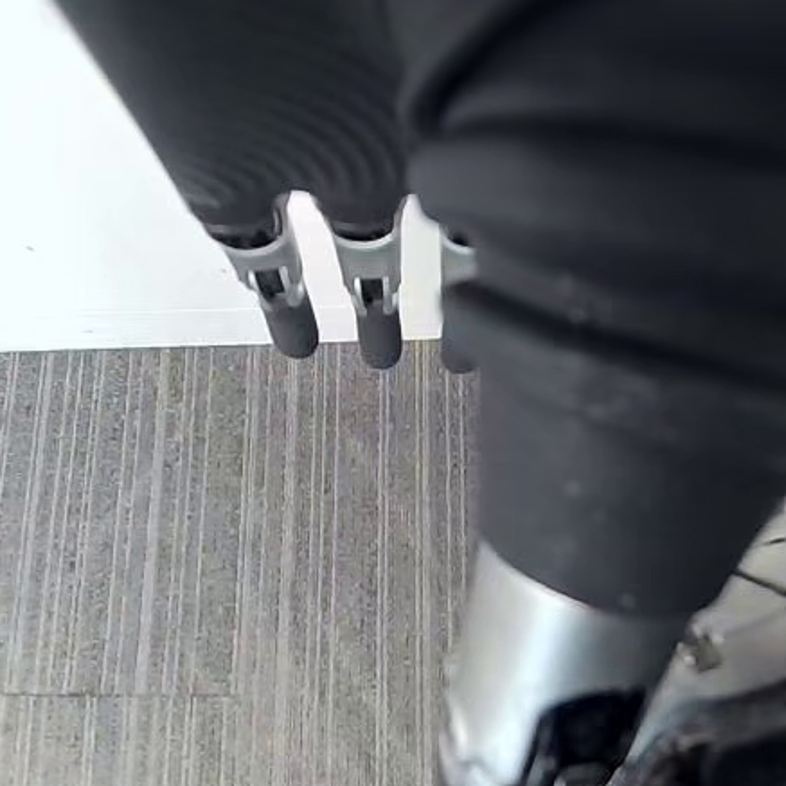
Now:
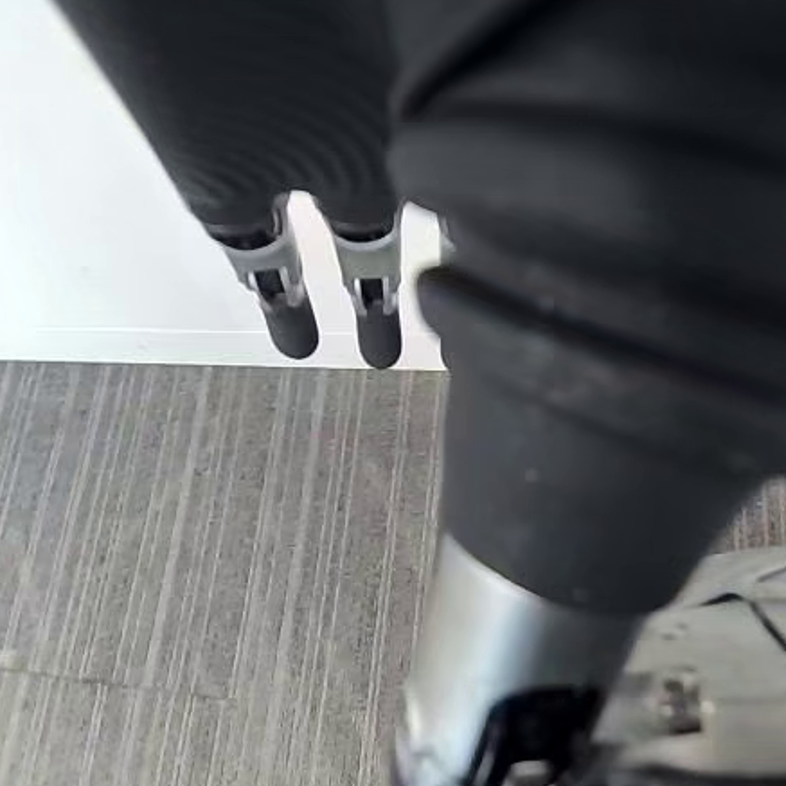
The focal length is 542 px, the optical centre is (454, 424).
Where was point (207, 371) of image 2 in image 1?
[165, 353]
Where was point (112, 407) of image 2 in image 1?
[61, 399]
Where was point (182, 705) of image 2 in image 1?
[182, 708]
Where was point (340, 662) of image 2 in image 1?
[345, 645]
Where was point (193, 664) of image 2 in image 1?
[188, 664]
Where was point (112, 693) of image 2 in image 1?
[103, 704]
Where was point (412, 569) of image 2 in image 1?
[409, 544]
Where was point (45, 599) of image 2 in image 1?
[13, 615]
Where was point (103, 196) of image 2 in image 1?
[41, 162]
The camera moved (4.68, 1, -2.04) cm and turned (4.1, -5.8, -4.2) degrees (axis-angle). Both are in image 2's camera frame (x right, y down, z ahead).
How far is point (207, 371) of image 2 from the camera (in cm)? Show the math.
Same point in image 1: (165, 353)
Lens distortion: small
Corrected for the turn = (165, 353) rotated by (-4.1, 5.8, 4.2) degrees = (238, 377)
Disparity in x = 238 - 207 = 31 px
Pixels from centre = 238 - 454 = -216 px
Depth = (focal length * move right - pixels from centre * move ahead) / disparity = (542 * 4.68 - (-216) * (-2.04)) / 31 = (2536.56 - 440.64) / 31 = 2095.92 / 31 = 67.6 cm
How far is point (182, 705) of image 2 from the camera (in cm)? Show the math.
Same point in image 1: (182, 708)
Lens distortion: small
Corrected for the turn = (182, 708) rotated by (-4.1, 5.8, 4.2) degrees = (218, 726)
Disparity in x = 218 - 182 = 36 px
Pixels from centre = 218 - 454 = -236 px
Depth = (focal length * move right - pixels from centre * move ahead) / disparity = (542 * 4.68 - (-236) * (-2.04)) / 36 = (2536.56 - 481.44) / 36 = 2055.12 / 36 = 57.1 cm
